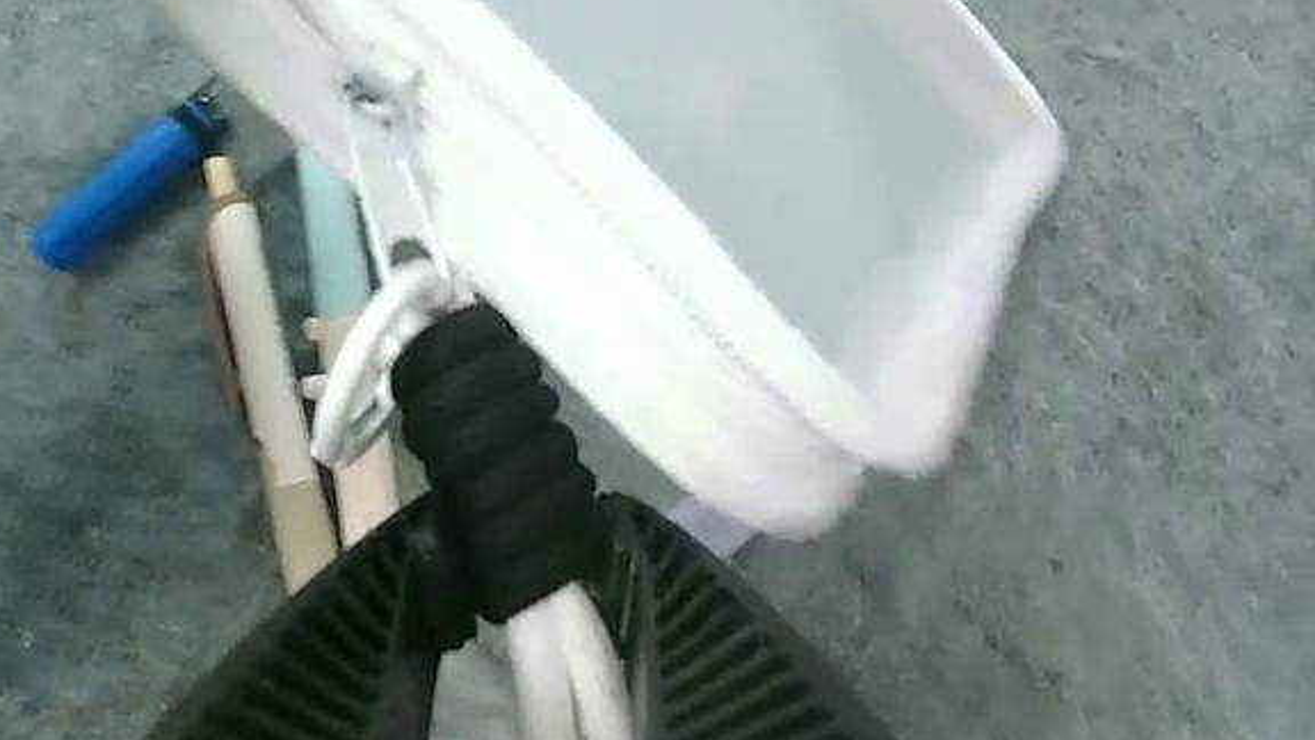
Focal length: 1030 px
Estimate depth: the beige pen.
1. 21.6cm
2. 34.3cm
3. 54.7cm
1. 21.6cm
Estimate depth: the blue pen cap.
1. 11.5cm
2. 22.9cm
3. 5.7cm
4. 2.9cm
2. 22.9cm
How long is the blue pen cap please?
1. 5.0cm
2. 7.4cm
1. 5.0cm
